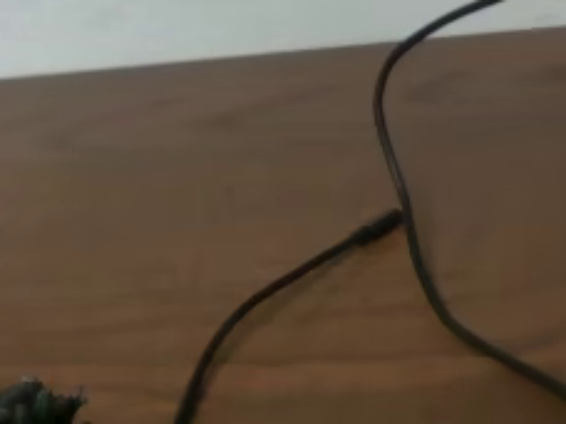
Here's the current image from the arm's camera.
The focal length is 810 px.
> Please tell me the depth of the point at (122,53) as seen from the camera.
(A) 64.6 centimeters
(B) 32.7 centimeters
(A)
> How much more remote from the camera is the point at (539,11) than the point at (207,214)?
(A) 20.0 centimeters
(B) 12.3 centimeters
(B)
> The point at (534,360) or the point at (175,264): which one is nearer the camera?
(A) the point at (175,264)
(B) the point at (534,360)
(B)
